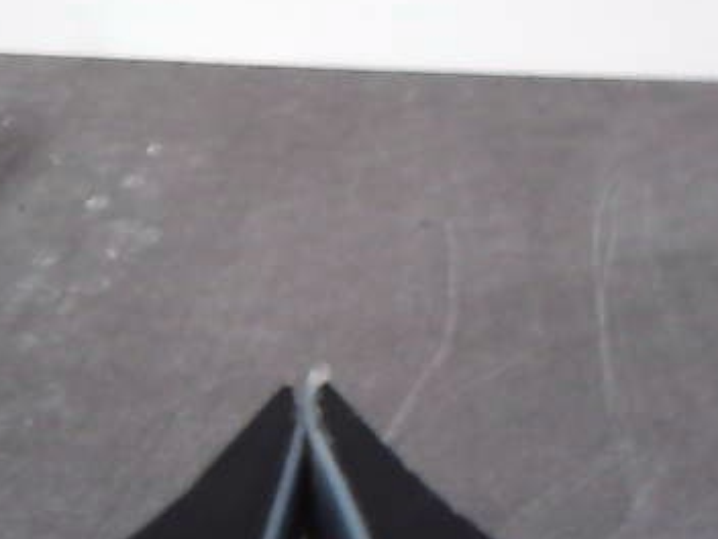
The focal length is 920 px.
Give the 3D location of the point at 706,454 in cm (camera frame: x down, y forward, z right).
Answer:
(6.9, 35.8, 13.0)

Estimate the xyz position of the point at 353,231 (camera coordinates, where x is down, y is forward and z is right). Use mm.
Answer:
(-21, 500, -3)

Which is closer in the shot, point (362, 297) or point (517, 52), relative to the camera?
point (362, 297)

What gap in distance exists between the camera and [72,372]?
1.229ft

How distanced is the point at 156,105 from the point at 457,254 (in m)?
0.286

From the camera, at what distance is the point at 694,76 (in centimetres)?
76.9

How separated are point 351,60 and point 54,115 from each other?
9.95 inches

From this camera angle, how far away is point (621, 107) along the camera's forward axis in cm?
70.6

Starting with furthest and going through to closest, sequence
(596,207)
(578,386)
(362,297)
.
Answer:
(596,207)
(362,297)
(578,386)

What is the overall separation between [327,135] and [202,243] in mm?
173

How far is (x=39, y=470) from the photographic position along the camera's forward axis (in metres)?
0.326

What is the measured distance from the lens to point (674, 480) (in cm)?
34.3

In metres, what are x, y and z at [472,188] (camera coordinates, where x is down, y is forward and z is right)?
(-0.049, 0.558, 0.068)

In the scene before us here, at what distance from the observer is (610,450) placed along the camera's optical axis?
1.168 ft

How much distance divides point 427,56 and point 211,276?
379 millimetres

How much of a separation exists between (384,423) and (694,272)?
21.0 cm

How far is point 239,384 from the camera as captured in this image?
0.376 metres

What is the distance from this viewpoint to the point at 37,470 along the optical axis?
1.069 ft

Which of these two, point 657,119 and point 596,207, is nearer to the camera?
point 596,207

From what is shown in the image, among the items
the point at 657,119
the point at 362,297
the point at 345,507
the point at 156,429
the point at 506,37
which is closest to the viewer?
the point at 345,507

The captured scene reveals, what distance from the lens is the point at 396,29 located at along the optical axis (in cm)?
74.5

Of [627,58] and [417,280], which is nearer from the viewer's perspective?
[417,280]

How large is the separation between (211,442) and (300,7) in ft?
1.573
